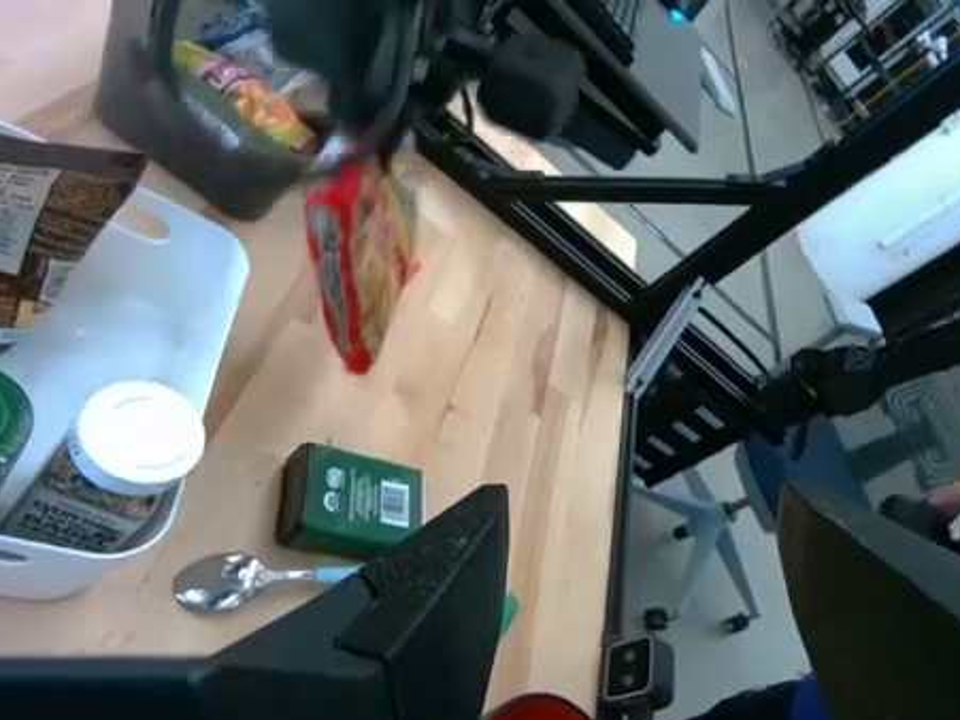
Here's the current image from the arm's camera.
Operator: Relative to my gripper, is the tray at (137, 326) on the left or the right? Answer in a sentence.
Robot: The tray at (137, 326) lies to the gripper's left.
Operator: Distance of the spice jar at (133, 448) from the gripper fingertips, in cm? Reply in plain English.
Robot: Straight-line range from the fingertips to the spice jar at (133, 448): 23.8 cm.
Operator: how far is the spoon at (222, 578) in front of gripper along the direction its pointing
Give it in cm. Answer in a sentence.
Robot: Moving straight along its axis, the tool tip reaches the level of the spoon at (222, 578) after 20.9 cm.
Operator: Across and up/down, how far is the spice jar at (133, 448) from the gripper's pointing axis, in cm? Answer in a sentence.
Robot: The alignment correction needed for the spice jar at (133, 448) in the gripper's frame is 18.4 cm left and 5.5 cm down.
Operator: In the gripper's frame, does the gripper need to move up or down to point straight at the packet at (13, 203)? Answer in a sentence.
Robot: In the end effector's frame, pointing straight at the packet at (13, 203) requires the gripper to move up.
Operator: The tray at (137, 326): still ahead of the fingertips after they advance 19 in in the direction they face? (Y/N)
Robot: N
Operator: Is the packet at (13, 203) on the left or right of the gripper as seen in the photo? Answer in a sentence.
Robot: In the photo, the packet at (13, 203) is found to the left of the gripper.
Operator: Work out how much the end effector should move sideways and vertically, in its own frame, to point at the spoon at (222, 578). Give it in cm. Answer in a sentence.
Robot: In the end effector's frame, pointing the fingers straight at the spoon at (222, 578) calls for a shift of 20.2 cm left and 16.2 cm down.
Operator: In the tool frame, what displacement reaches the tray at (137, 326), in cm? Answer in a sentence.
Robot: Measured from the fingertips in gripper coordinates, the tray at (137, 326) lies 27.2 cm left, 4.6 cm down and 29.0 cm forward.
